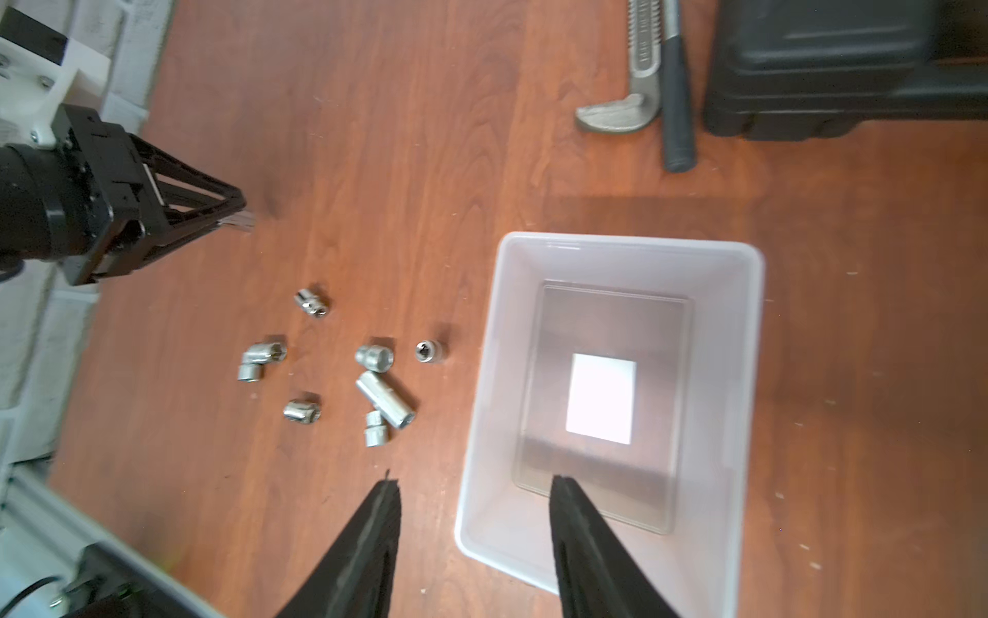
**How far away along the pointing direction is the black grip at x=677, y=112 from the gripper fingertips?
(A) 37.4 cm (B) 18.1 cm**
B

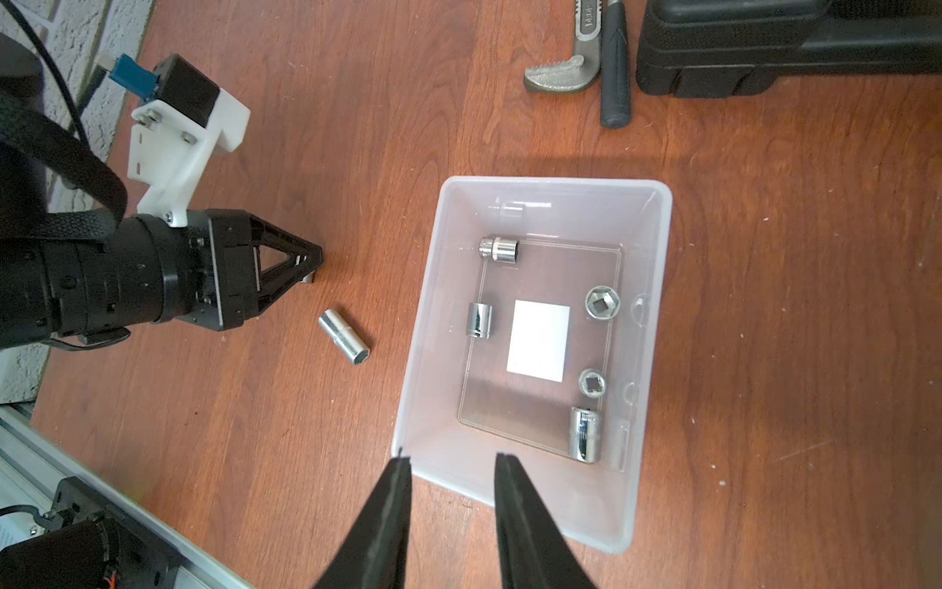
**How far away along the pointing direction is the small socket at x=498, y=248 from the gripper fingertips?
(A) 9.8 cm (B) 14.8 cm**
B

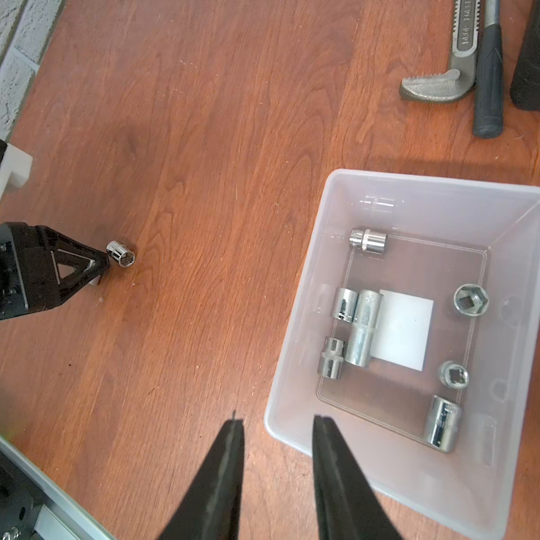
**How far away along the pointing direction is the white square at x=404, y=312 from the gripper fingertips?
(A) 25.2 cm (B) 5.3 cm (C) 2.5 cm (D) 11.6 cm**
D

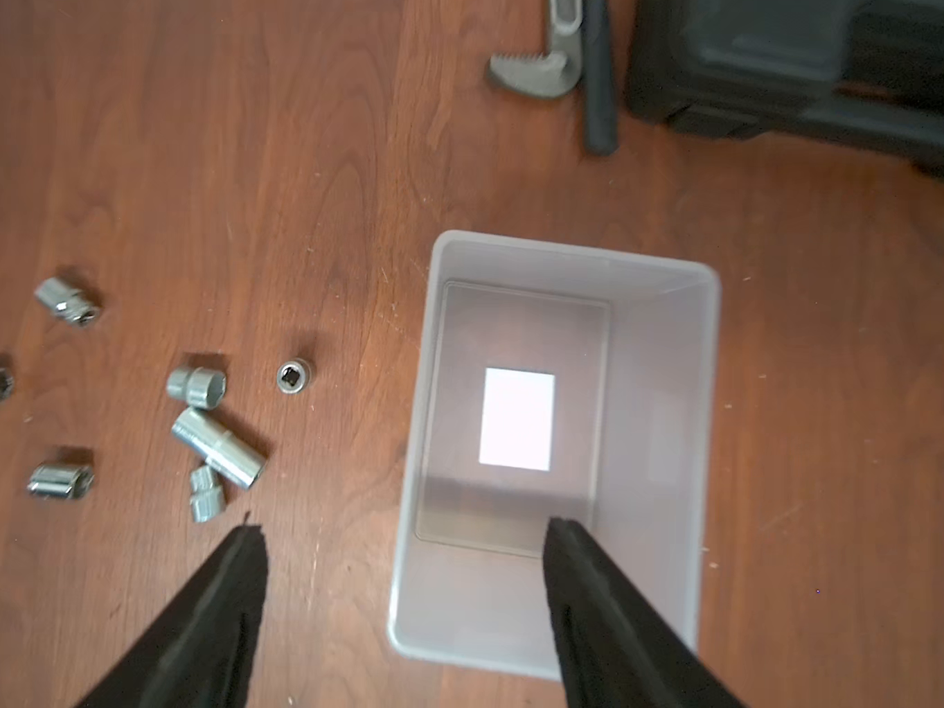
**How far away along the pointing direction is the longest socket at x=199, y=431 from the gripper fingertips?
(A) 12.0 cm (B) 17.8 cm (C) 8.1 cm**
A

